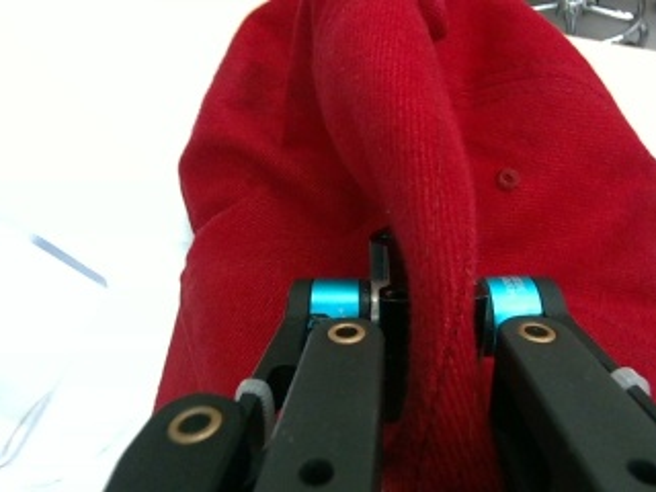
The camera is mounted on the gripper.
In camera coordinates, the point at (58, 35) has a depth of 24.4 cm.
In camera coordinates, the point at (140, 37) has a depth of 24.0 cm.
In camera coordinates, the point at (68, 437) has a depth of 15.2 cm.
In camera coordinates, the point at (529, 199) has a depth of 15.0 cm.
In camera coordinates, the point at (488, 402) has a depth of 7.4 cm.
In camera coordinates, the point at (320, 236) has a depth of 14.0 cm.
